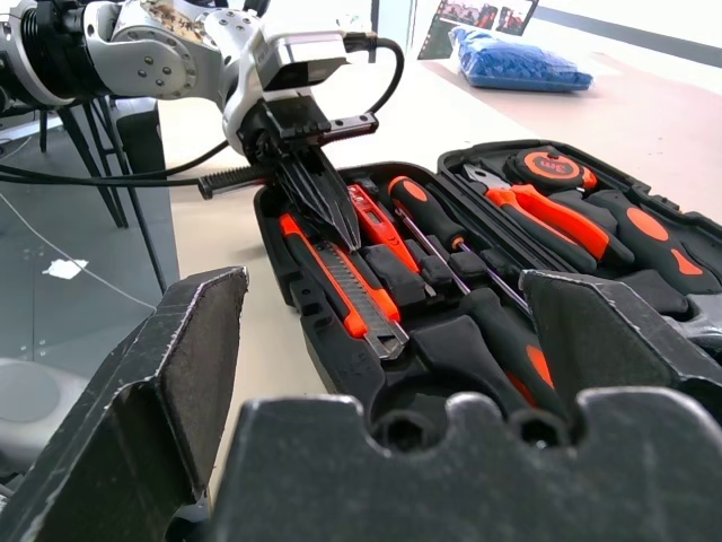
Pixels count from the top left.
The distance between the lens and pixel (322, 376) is 207mm.
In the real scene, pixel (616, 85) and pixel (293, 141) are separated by 613mm, point to point.
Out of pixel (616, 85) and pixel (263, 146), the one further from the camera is pixel (616, 85).
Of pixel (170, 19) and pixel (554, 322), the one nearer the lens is pixel (554, 322).
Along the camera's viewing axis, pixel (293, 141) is 266mm out.
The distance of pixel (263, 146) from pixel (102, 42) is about 118mm.
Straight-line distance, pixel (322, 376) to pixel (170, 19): 241mm.
